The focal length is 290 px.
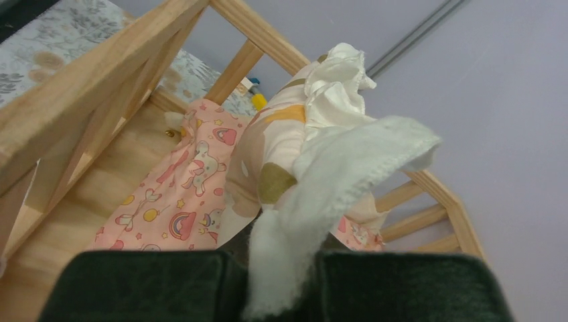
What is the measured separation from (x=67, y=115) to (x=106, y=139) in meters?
0.197

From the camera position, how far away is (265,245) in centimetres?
8.0

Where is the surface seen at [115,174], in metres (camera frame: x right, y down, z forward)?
(-0.199, 0.011, 0.335)

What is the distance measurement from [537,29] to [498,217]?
1.216ft

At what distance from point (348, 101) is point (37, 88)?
141 mm

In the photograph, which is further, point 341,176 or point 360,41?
point 360,41

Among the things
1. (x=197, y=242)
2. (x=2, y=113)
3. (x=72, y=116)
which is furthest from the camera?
(x=197, y=242)

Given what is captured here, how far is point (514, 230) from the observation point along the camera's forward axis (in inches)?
17.29

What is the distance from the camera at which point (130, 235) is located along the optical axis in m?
0.304

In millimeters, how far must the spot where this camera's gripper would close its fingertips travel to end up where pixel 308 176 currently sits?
63

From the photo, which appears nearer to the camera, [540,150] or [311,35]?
[540,150]

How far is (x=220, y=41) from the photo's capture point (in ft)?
2.500

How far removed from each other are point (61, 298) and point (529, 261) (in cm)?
54.7

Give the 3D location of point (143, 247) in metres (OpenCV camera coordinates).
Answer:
(-0.151, 0.088, 0.302)

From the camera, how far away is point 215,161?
13.81 inches

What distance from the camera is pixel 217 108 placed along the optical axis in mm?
402

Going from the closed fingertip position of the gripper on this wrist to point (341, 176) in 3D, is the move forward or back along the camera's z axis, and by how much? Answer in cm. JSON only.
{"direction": "back", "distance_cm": 6.7}

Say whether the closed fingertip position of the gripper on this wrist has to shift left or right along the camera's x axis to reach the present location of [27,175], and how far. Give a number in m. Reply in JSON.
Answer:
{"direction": "left", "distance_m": 0.114}

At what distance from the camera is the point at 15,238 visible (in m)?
0.227

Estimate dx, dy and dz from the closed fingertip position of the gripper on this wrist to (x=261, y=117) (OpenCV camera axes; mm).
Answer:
(-12, -43, 1)

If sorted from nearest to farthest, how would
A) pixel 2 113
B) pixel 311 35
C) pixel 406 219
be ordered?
pixel 2 113 < pixel 406 219 < pixel 311 35

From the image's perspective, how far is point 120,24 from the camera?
617 millimetres

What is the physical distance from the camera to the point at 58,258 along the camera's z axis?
25.9cm

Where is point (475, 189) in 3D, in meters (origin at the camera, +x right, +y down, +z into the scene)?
(0.335, 0.045, 0.508)

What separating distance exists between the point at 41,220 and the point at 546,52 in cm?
77.0

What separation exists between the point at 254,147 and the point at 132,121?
32.1cm

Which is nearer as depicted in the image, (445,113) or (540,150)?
(540,150)
